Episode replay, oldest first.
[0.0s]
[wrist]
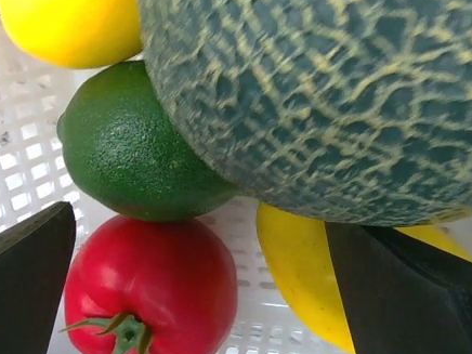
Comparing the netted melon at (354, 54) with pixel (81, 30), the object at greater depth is pixel (81, 30).
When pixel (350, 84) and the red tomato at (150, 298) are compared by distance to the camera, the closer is pixel (350, 84).
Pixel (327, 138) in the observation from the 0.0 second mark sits 69 mm from the camera.
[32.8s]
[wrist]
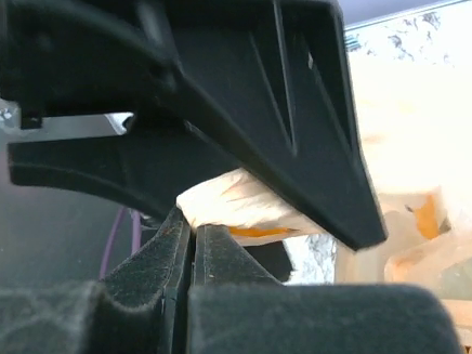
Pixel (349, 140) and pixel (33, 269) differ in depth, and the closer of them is pixel (349, 140).
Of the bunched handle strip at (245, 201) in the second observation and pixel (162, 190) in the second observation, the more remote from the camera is pixel (162, 190) in the second observation.
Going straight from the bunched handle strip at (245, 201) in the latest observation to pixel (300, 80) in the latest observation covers 43 mm.
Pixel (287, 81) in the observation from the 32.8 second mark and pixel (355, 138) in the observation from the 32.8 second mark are 29 mm apart.
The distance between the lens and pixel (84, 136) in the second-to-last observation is 148 mm.
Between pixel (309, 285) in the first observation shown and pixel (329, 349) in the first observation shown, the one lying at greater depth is pixel (329, 349) in the first observation shown.
